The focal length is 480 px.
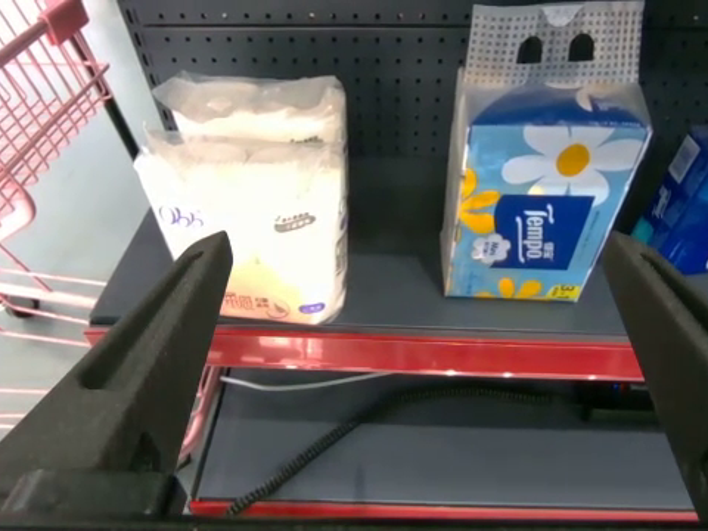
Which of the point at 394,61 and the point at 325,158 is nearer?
the point at 325,158

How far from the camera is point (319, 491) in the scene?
763mm

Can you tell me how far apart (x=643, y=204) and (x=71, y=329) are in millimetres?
1120

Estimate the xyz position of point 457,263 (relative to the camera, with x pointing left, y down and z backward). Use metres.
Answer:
(-0.098, -0.002, -0.450)

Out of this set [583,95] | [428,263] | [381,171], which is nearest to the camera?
[583,95]

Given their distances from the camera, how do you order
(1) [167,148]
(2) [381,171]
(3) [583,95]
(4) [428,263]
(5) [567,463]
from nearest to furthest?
(3) [583,95] < (1) [167,148] < (4) [428,263] < (2) [381,171] < (5) [567,463]

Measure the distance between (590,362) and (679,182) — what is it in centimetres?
18.5

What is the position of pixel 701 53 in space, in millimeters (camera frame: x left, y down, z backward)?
(-391, -238, -527)

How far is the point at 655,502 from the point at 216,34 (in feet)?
2.956

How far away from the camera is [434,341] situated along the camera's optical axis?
1.526ft

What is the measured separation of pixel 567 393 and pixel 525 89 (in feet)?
2.153

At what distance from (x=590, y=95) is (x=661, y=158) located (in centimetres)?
33.8

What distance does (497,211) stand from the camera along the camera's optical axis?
0.401 metres

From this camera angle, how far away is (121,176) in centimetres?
142.0

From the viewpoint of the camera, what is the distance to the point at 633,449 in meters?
0.779

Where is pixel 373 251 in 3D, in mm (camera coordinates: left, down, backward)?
(-23, -15, -539)

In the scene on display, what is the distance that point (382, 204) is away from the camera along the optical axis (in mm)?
590

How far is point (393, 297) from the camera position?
0.498m

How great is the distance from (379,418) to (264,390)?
211 mm

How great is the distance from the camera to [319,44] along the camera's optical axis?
0.563 metres

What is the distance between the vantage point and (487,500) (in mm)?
741

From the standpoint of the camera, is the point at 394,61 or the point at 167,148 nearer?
the point at 167,148
